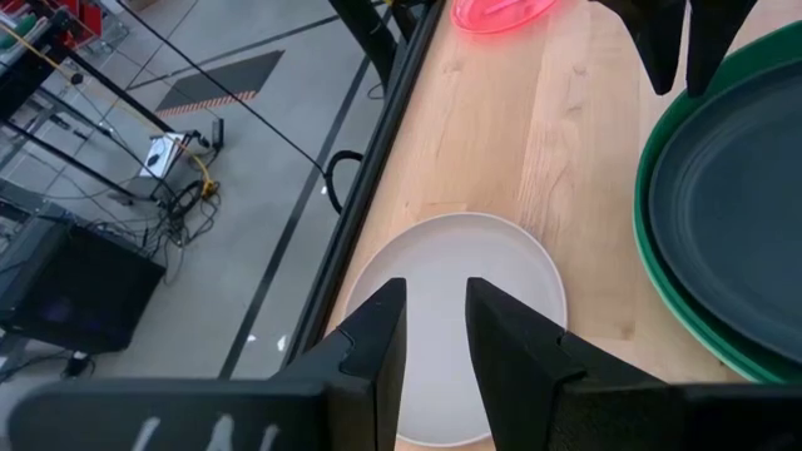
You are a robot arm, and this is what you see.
gap fingertips the dark plate seen at (724,192)	24 cm
fingertip-to-white plate seen at (460,246) distance	26 cm
the top green plate seen at (775,50) lateral offset from jaws	right 23 cm
TCP to the top green plate seen at (775,50) along tool axis	19 cm
Wrist-cam up/down from the gripper axis toward the top green plate seen at (775,50)	up
